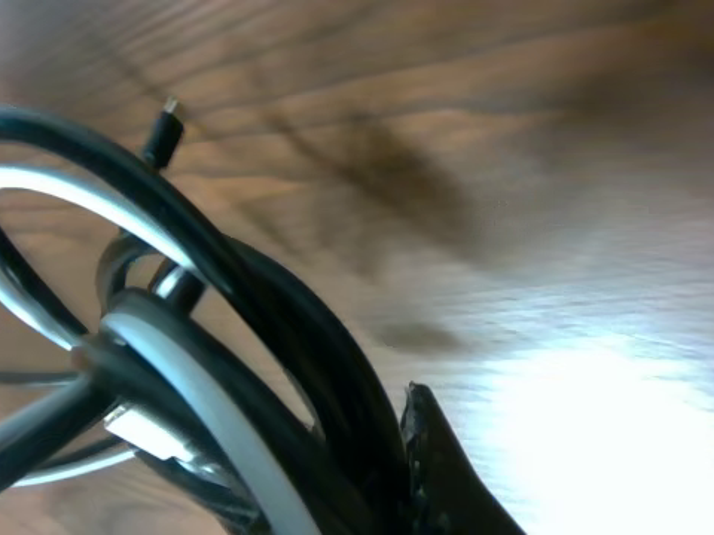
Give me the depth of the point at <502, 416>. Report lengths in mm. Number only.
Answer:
177
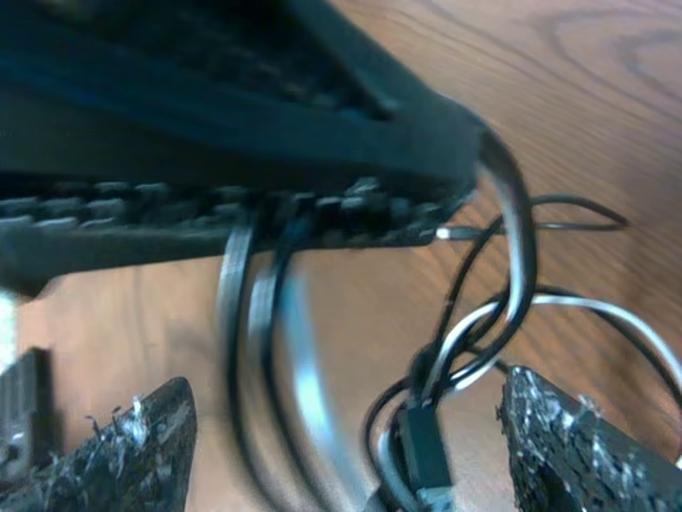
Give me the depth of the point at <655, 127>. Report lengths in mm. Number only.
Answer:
327
